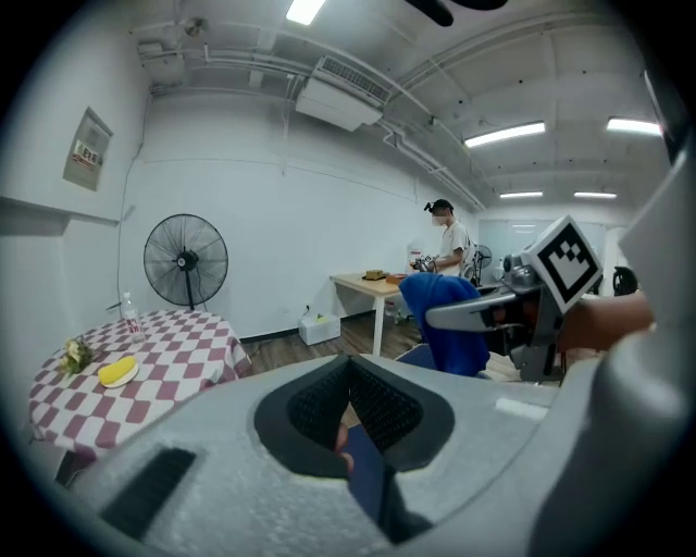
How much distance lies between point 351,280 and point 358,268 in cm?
55.9

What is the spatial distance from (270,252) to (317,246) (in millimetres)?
595

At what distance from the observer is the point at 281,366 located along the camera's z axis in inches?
56.25

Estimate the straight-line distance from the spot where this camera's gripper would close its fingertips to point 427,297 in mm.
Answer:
111

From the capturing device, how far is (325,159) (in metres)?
1.958

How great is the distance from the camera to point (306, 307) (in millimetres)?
2135

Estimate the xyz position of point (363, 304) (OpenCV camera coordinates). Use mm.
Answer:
(269, 513, 2688)

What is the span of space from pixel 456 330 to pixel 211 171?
7.319 feet

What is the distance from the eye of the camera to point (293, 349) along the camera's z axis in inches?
67.97

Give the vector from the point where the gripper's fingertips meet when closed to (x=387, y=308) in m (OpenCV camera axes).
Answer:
(0.695, 0.564, 2.682)

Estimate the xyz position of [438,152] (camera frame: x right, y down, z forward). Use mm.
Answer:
(2067, -2735, 2936)

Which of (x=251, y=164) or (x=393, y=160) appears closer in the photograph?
(x=251, y=164)

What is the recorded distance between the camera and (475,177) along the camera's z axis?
3845 mm

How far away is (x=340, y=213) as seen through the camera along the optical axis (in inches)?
87.23

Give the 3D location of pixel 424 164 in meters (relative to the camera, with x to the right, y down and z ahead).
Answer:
(1.438, -2.029, 2.568)

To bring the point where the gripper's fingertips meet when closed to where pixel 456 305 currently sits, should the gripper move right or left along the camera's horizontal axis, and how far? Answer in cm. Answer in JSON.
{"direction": "right", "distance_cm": 10.6}

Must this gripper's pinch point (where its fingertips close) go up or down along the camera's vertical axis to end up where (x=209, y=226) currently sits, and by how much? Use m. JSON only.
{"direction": "up", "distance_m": 0.443}

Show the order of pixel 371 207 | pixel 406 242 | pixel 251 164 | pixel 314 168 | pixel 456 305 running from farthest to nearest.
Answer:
pixel 406 242, pixel 371 207, pixel 314 168, pixel 251 164, pixel 456 305

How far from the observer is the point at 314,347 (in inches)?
70.89

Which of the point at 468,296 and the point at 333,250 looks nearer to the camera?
the point at 468,296

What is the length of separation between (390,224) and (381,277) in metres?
1.237

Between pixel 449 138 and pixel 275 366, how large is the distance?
15.745ft

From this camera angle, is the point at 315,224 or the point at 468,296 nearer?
the point at 468,296

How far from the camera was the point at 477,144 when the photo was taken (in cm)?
169.2

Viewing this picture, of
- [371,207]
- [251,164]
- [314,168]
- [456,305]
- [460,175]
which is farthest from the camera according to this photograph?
[460,175]

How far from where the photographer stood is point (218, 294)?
4.988ft

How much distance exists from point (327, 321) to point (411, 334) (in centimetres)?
116.9
